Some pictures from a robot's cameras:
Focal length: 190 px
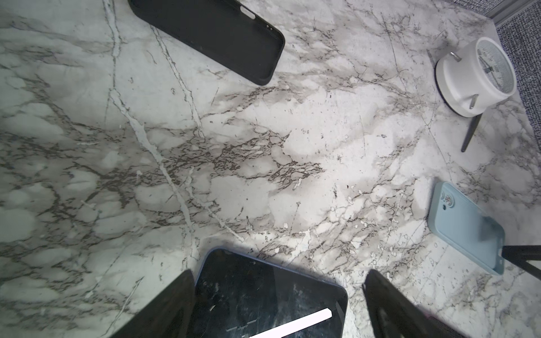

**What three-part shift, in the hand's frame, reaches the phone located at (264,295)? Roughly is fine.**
left by 1 centimetre / down by 8 centimetres / forward by 4 centimetres

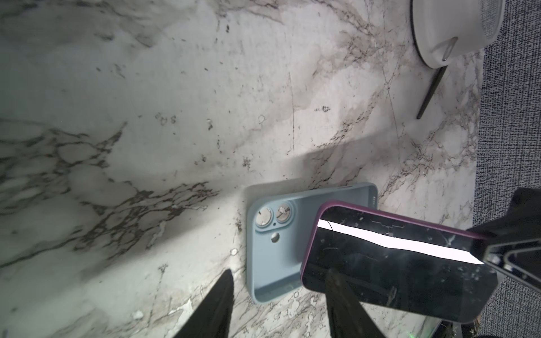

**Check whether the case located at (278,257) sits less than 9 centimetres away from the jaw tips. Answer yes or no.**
yes

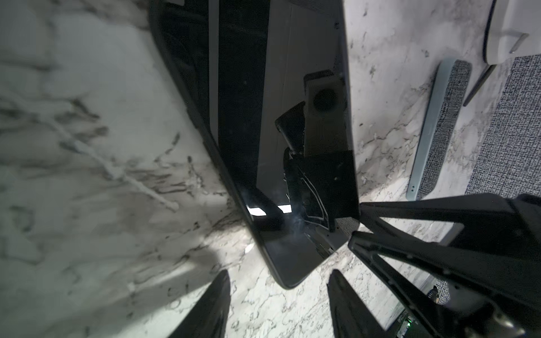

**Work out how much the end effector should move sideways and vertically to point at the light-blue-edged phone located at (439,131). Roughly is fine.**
right by 18 centimetres / up by 3 centimetres

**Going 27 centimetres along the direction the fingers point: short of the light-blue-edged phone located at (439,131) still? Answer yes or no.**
no

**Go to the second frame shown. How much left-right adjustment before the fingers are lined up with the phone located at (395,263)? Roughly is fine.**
right by 9 centimetres

